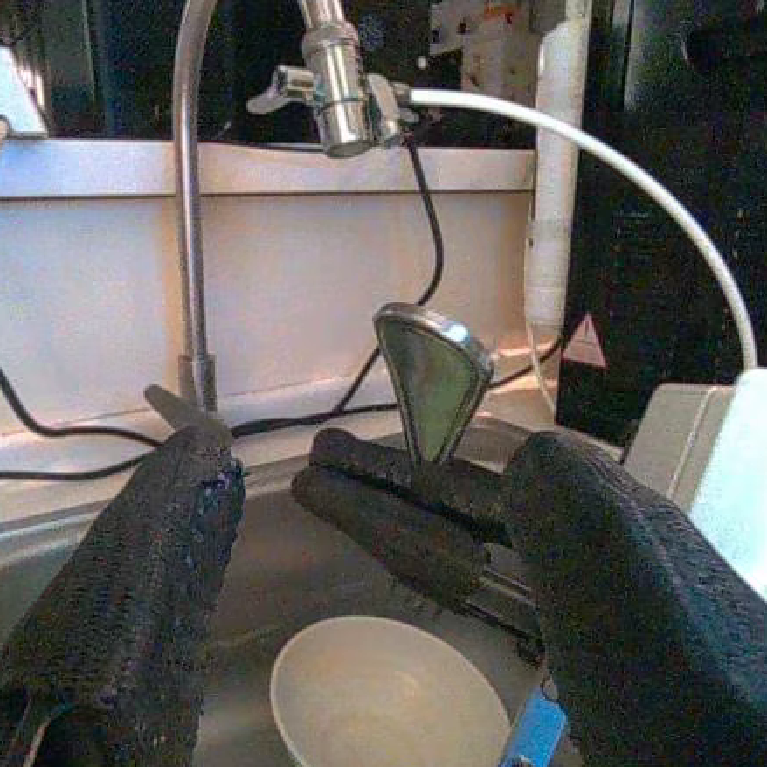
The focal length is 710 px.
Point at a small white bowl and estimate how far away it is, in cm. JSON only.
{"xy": [385, 717], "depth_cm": 48.3}
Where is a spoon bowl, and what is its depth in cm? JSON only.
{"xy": [434, 369], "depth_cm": 20.1}
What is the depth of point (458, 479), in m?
0.202
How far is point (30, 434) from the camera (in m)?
0.506
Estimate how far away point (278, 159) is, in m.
0.518
